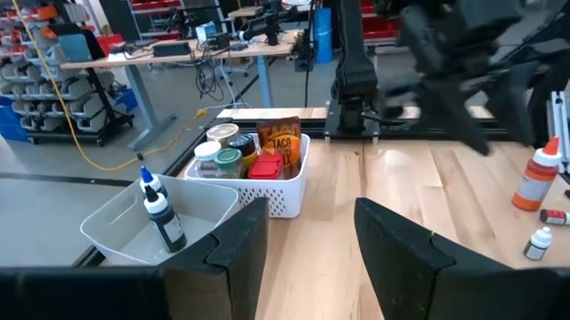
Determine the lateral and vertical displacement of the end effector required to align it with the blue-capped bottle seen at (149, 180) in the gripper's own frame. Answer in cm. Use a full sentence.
Aligning the claw with the blue-capped bottle seen at (149, 180) in the gripper's own frame takes 21.6 cm left and 11.6 cm down.
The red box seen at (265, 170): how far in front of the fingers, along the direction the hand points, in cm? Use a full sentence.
The fingertips would draw even with the red box seen at (265, 170) after a forward move of 32.5 cm.
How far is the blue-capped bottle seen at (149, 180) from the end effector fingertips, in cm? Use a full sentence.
Distance from the claw tips to the blue-capped bottle seen at (149, 180) is estimated at 38.3 cm.
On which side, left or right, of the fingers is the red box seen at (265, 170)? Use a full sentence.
From the hand's current position, the red box seen at (265, 170) is to the left.
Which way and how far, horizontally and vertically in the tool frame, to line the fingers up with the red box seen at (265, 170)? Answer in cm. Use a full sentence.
The alignment correction needed for the red box seen at (265, 170) in the gripper's own frame is 4.5 cm left and 11.0 cm down.
